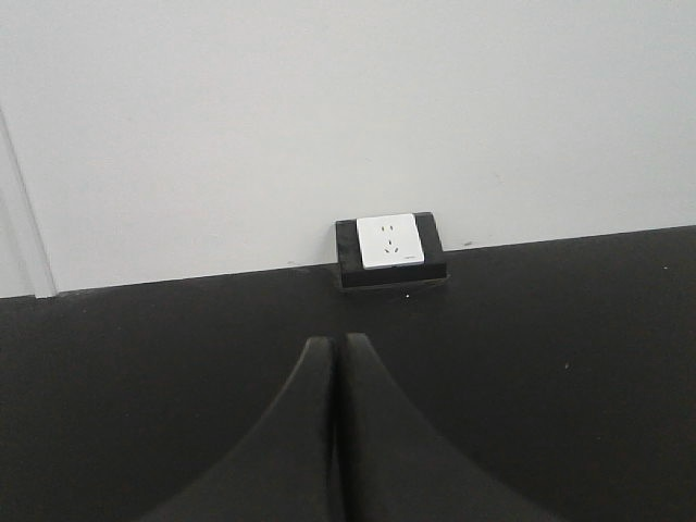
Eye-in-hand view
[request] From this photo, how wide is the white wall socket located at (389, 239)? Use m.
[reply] 0.085
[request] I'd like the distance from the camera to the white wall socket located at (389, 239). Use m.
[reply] 0.757
